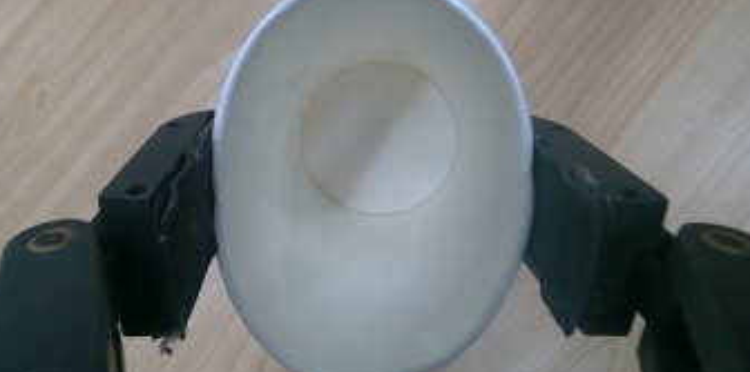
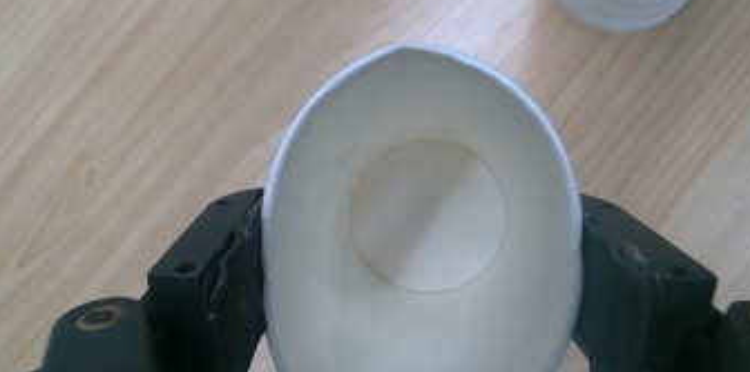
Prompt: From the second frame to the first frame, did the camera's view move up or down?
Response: down

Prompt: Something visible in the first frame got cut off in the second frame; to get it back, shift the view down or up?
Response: down

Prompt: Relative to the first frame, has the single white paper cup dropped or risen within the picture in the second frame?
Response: dropped

